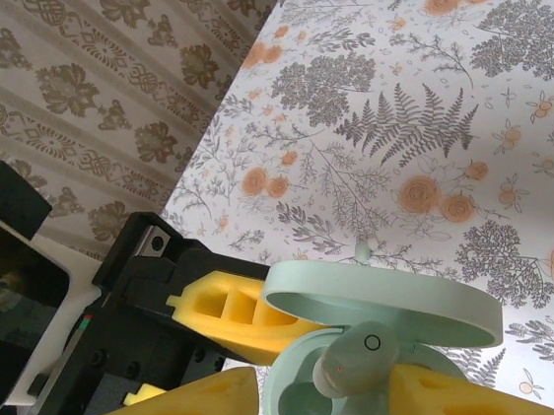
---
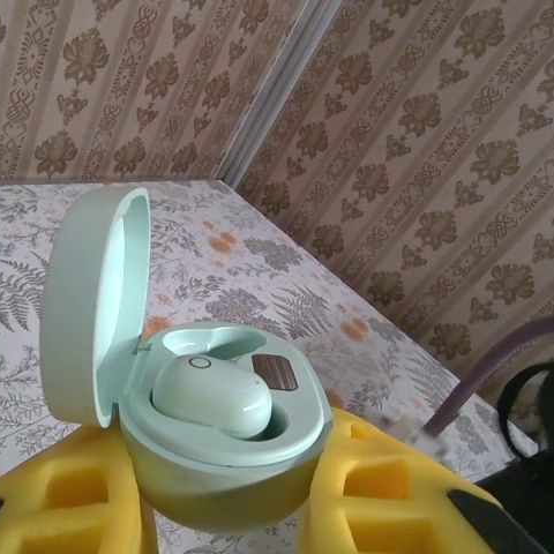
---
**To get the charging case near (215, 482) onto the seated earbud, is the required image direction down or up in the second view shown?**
Up.

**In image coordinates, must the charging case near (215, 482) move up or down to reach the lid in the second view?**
Up.

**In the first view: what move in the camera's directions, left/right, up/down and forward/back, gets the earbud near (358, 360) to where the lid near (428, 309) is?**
0.012 meters to the right, 0.016 meters up and 0.019 meters back.

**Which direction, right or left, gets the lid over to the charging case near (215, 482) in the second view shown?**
Right.

